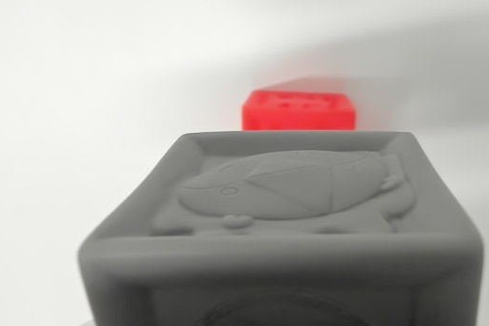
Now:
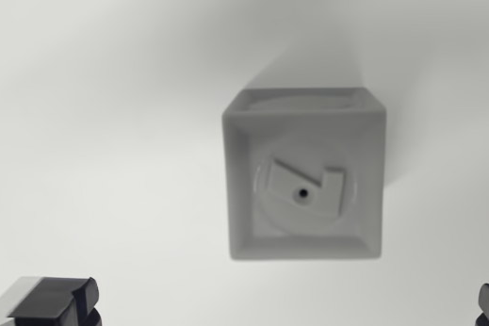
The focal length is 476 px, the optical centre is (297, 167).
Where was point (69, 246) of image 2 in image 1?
out of view
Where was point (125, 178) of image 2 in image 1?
out of view
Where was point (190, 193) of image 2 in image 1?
out of view
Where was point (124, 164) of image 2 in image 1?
out of view
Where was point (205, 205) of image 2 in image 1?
out of view
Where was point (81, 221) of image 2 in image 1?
out of view
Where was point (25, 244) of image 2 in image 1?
out of view
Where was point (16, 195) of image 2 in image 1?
out of view
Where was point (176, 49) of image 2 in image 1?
out of view
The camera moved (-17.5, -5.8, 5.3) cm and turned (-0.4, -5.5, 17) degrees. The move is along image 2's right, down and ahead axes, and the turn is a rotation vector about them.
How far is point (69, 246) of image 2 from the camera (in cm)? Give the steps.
Same point in image 1: out of view, so can't triangulate
Estimated depth ≈ 22.9 cm
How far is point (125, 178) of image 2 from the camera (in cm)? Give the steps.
Same point in image 1: out of view, so can't triangulate
Estimated depth ≈ 21.8 cm
